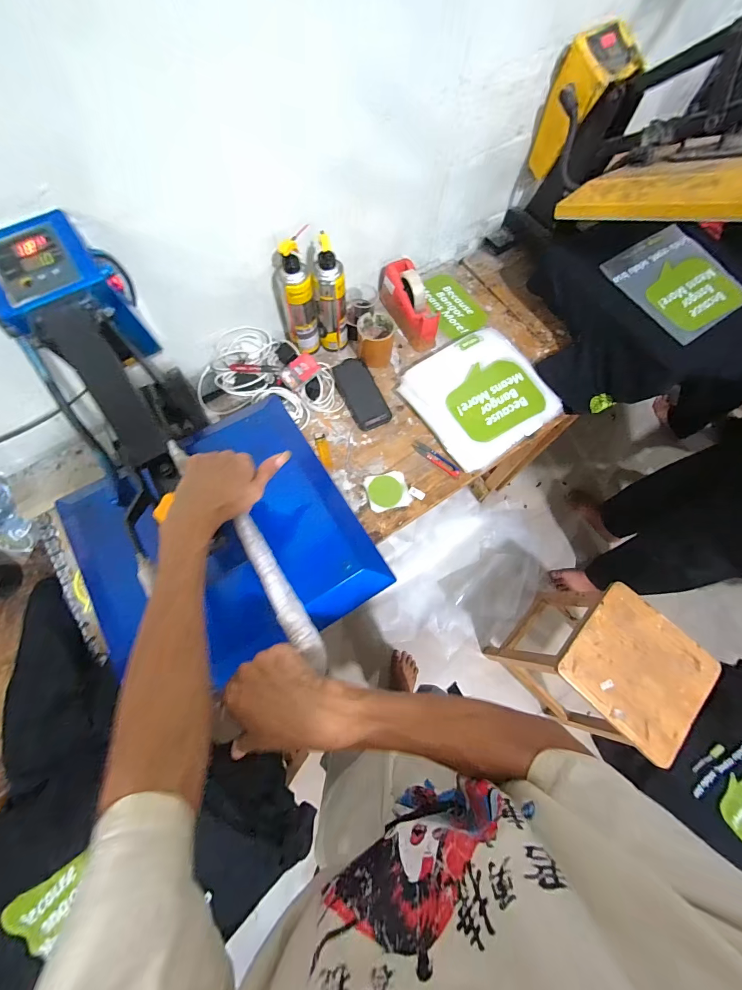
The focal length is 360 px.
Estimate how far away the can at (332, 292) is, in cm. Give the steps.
Edges: (325, 232), (334, 351)
Physical span ~ 25.2 cm
Span in pixels = sqrt((334 - 325)**2 + (351 - 232)**2) = 119 px
Distance = focal length * physical span / span in pixels = 360 * 25.2 / 119 = 76.2 cm
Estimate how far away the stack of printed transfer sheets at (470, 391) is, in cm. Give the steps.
Edges: (435, 351), (514, 447)
Physical span ~ 28.1 cm
Span in pixels = sqrt((514 - 435)**2 + (447 - 351)**2) = 124 px
Distance = focal length * physical span / span in pixels = 360 * 28.1 / 124 = 81.6 cm
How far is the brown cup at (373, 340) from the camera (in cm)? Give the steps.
Edges: (375, 311), (375, 369)
Physical span ~ 13.5 cm
Span in pixels = 369 - 311 = 58 px
Distance = focal length * physical span / span in pixels = 360 * 13.5 / 58 = 83.8 cm
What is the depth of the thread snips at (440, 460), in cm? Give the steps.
Edges: (414, 442), (459, 475)
Physical span ~ 12.1 cm
Span in pixels = sqrt((459 - 414)**2 + (475 - 442)**2) = 56 px
Distance = focal length * physical span / span in pixels = 360 * 12.1 / 56 = 77.8 cm
